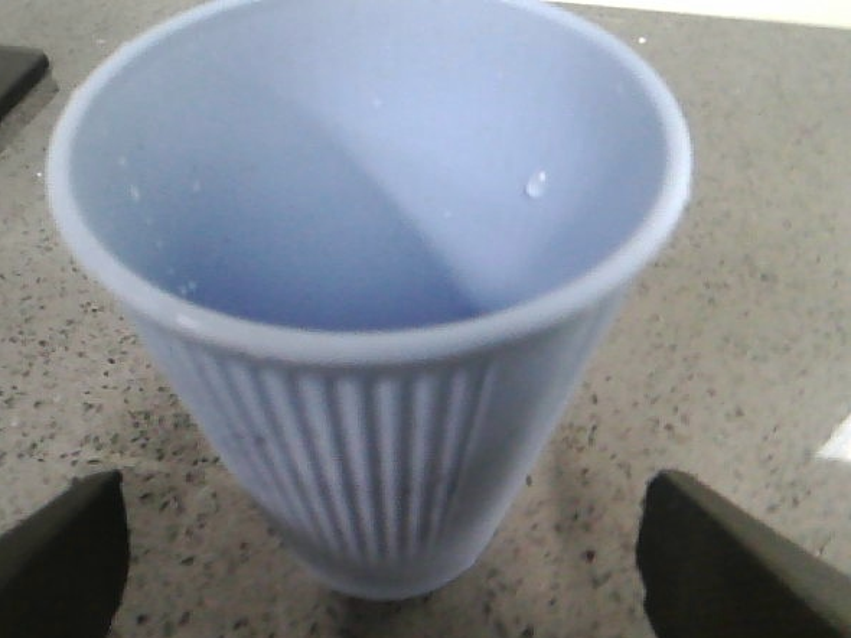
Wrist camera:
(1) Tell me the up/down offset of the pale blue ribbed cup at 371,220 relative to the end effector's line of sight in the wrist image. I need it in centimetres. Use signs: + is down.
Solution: -4.1
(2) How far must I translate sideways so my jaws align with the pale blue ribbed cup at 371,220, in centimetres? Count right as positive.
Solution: -0.6
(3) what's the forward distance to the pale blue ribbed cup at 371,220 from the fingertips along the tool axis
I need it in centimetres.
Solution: 4.4
